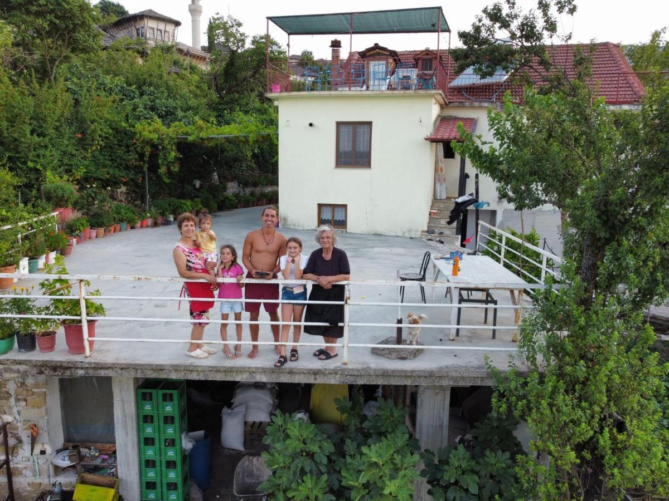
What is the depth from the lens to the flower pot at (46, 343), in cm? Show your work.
Edge pixels: (46, 331), (46, 352)
Actual size parallel to the image plane ≈ 23.6 cm
Apparent size = 352 − 331 = 21 px
Focal length ≈ 500 px
Depth = focal length × actual size / apparent size = 500 × 23.6 / 21 = 561.9 cm
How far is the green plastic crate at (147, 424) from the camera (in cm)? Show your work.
Edge pixels: (148, 414), (148, 437)
Actual size parallel to the image plane ≈ 27.1 cm
Apparent size = 437 − 414 = 23 px
Depth = focal length × actual size / apparent size = 500 × 27.1 / 23 = 589.1 cm
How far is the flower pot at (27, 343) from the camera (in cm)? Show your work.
Edge pixels: (26, 333), (26, 352)
Actual size parallel to the image plane ≈ 21.1 cm
Apparent size = 352 − 333 = 19 px
Depth = focal length × actual size / apparent size = 500 × 21.1 / 19 = 555.3 cm
